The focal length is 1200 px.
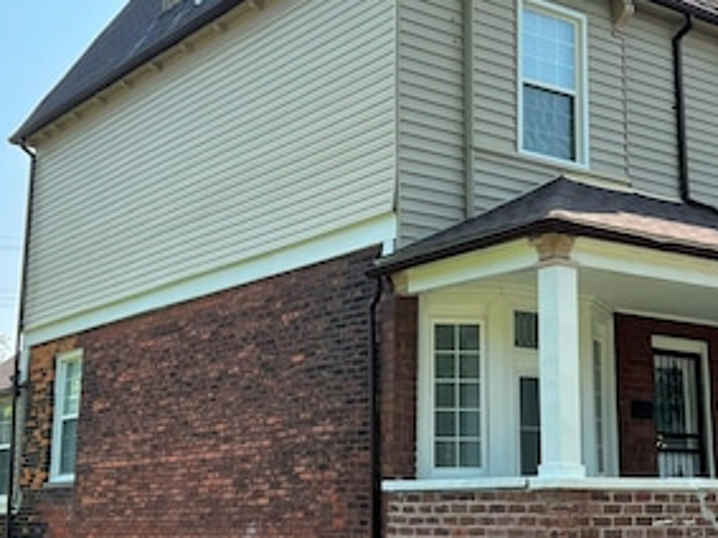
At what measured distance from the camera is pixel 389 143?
37.7 ft

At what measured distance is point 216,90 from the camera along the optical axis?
48.1 feet

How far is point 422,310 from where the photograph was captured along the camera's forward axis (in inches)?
441

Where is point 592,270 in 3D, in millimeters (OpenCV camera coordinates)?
(1964, 10, 9993)

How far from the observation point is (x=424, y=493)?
33.7 ft

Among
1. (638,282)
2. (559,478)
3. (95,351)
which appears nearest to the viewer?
(559,478)

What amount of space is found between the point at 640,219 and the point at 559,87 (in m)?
2.62

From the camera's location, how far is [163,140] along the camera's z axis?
51.5 ft

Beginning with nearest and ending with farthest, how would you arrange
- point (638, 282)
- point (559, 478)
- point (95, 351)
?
point (559, 478)
point (638, 282)
point (95, 351)

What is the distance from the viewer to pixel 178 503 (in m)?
14.1

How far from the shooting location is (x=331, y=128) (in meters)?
12.4

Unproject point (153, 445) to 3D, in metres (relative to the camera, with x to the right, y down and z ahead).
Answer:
(-2.45, 2.12, 14.82)

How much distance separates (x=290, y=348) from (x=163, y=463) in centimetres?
297

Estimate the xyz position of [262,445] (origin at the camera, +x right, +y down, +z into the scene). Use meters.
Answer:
(-0.99, 1.83, 12.70)

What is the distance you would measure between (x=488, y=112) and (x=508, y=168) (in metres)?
0.60

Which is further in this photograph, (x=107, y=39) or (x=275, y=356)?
(x=107, y=39)

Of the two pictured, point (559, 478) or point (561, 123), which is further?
point (561, 123)

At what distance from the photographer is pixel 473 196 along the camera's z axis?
11730 millimetres

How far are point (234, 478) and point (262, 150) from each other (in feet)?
11.8

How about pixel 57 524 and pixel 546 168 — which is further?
pixel 57 524

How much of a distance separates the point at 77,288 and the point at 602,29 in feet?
28.1

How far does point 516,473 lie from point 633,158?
4.02m

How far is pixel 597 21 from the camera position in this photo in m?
13.0
